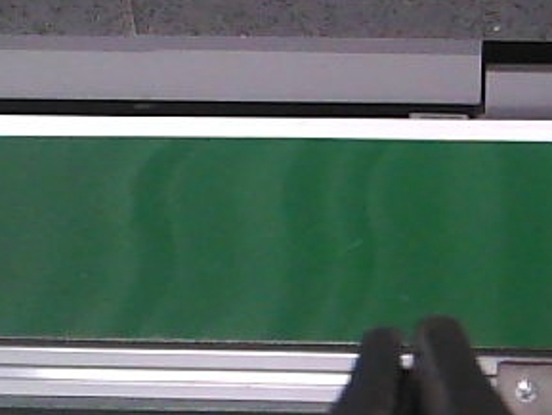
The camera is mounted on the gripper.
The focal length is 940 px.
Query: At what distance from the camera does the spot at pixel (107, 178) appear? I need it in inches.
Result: It's 16.4 in away.
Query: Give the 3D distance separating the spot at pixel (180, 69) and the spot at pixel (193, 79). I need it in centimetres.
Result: ~1.1 cm
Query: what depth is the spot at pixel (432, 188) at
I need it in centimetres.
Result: 38.8 cm, roughly.
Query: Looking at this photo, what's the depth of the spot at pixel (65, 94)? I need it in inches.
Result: Somewhere near 25.8 in.
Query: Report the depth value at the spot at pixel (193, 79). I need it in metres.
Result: I'd estimate 0.630 m.
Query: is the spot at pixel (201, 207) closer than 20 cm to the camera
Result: No
